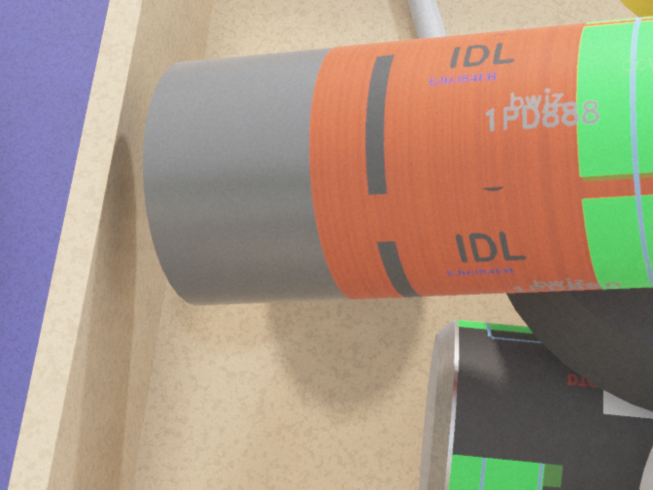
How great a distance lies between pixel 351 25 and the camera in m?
0.519

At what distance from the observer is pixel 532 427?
380mm

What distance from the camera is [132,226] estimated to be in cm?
39.5

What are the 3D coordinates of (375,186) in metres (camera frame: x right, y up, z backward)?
(0.011, 0.013, -0.329)

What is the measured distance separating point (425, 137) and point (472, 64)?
0.065ft

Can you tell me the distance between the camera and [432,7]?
0.513 m

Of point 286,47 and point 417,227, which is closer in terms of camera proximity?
point 417,227

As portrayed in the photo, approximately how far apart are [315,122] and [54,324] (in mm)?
72

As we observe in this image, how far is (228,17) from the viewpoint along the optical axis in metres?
0.520

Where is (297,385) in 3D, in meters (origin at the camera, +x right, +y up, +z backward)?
(-0.009, -0.042, -0.455)

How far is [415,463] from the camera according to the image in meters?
0.444

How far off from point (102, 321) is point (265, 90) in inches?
2.74

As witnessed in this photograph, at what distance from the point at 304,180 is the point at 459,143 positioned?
35 millimetres

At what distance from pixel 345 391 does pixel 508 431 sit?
8.5 centimetres

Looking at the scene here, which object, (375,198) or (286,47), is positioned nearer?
(375,198)

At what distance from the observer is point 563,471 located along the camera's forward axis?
0.379 metres

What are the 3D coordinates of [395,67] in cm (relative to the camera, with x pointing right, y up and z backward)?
(1.5, 3.9, -33.6)

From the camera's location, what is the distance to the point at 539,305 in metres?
0.379

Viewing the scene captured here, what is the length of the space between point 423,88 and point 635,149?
48 mm

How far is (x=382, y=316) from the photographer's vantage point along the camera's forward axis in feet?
1.532
